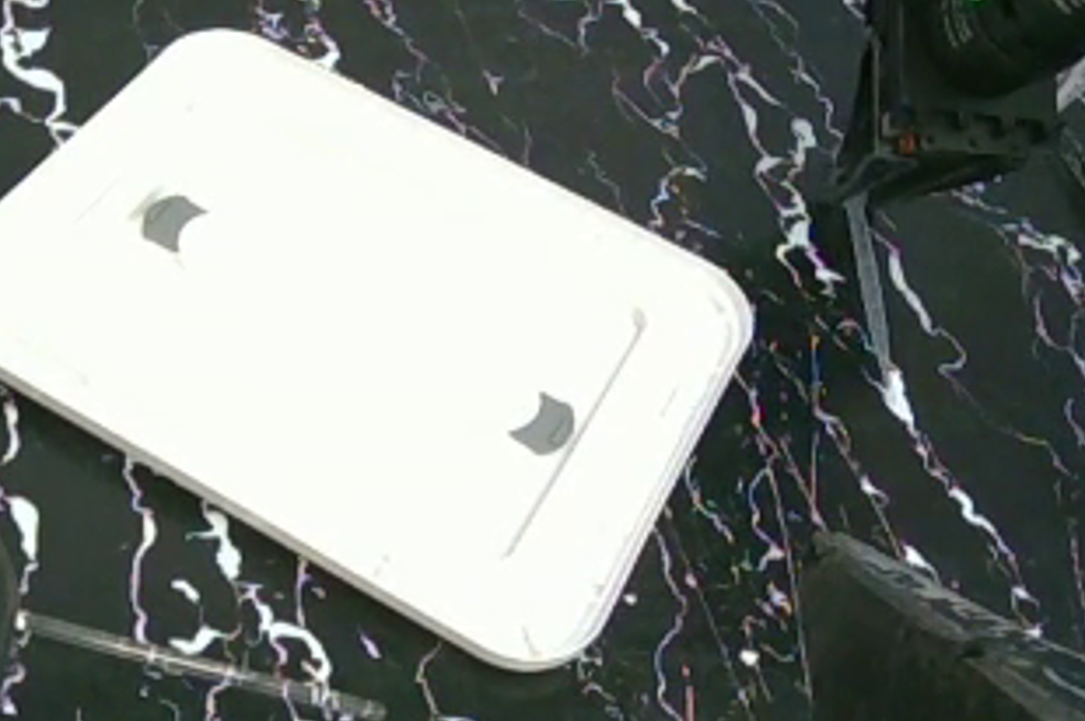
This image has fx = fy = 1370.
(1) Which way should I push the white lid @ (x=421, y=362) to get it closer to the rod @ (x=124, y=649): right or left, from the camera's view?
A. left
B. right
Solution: A.
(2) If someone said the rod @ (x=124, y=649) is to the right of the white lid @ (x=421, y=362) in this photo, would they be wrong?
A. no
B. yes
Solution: B.
